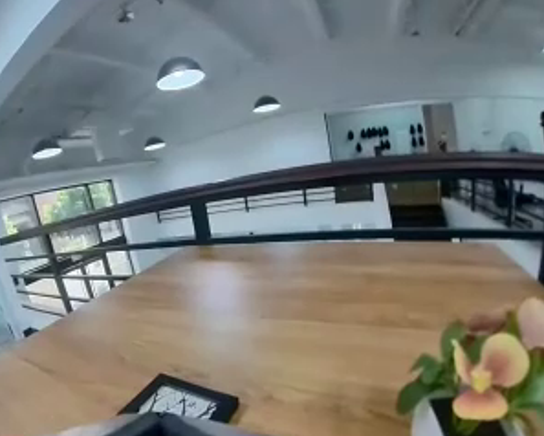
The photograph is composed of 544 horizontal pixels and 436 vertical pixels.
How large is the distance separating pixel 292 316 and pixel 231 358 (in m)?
0.144

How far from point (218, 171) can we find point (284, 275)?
6111 mm

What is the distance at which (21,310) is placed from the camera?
1.697 meters

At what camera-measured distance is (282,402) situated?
26.9 cm

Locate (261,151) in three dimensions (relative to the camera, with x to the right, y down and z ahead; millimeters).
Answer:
(-204, -1461, 6328)

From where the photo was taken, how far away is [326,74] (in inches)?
219.74

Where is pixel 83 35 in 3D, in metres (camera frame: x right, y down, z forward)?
(-2.182, -2.596, 2.894)

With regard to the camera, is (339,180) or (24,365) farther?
(339,180)

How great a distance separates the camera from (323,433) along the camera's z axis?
22.7 centimetres

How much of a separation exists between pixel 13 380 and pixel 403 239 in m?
1.071

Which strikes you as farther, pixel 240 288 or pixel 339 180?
pixel 339 180

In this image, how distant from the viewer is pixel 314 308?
1.571 ft

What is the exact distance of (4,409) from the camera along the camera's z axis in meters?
0.188

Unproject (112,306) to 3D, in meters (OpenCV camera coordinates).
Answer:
(-0.348, 0.194, 0.523)

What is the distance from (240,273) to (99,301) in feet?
1.181

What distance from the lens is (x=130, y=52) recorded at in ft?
12.242

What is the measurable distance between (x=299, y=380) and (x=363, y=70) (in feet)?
20.303

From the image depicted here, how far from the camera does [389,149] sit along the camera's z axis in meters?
6.483

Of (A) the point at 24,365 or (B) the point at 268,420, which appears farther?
(A) the point at 24,365

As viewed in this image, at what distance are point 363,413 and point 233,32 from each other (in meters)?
5.017

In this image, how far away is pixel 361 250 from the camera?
2.557ft

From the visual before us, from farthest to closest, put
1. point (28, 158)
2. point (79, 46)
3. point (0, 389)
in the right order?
point (28, 158) → point (79, 46) → point (0, 389)

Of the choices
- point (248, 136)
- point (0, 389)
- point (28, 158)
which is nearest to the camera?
point (0, 389)
